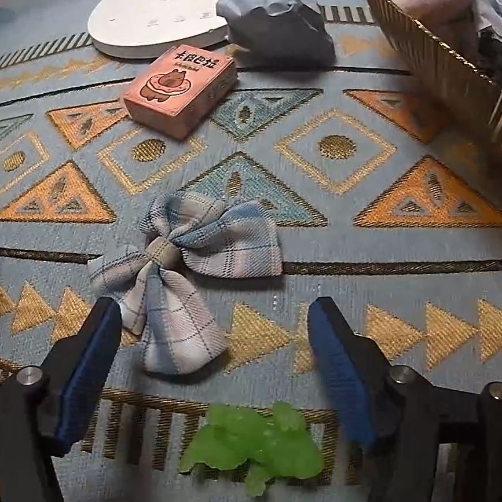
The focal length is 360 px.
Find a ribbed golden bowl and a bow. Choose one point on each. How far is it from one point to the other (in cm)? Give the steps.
Ribbed golden bowl: pixel (495, 116), depth ≈ 9.2 cm
Bow: pixel (215, 239), depth ≈ 14.9 cm
Offset in the image plane ≈ 10.7 cm
Depth offset = 14.9 - 9.2 = 5.7 cm
Total distance = √(offset in the image plane² + depth offset²) = √(10.7² + 5.7²) = 12.1 cm
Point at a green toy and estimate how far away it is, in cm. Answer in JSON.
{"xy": [277, 445], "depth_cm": 9.7}
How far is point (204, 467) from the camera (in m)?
0.108
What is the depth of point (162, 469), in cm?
10.9
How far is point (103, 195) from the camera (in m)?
0.181
